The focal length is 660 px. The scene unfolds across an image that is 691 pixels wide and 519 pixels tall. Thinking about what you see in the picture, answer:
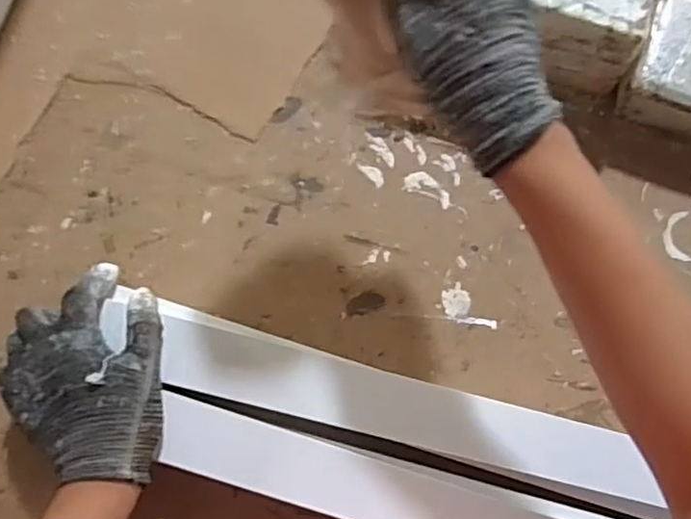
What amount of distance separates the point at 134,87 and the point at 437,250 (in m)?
0.286

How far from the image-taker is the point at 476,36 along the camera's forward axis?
0.332 meters

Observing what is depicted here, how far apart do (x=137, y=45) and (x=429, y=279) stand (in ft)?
1.025

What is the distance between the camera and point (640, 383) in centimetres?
32.7

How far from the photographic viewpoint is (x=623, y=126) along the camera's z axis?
1.991 feet

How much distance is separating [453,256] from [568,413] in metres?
0.170

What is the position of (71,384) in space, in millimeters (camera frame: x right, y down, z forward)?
(-179, 87, 476)

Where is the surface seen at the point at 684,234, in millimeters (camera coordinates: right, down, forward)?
(316, -25, 572)

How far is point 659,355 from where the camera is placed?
1.046 feet

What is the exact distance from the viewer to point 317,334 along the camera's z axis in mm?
562

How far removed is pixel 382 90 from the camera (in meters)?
0.403

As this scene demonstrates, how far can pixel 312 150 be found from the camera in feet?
1.954

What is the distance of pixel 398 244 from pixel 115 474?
0.280m

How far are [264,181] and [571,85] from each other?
29.3cm

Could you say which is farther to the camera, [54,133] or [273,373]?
[54,133]

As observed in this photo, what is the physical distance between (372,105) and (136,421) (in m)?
0.263

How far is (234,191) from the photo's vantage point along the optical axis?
58.9 cm

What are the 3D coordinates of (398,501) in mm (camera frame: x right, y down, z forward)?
(42, 183, 480)

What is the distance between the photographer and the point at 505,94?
13.28 inches
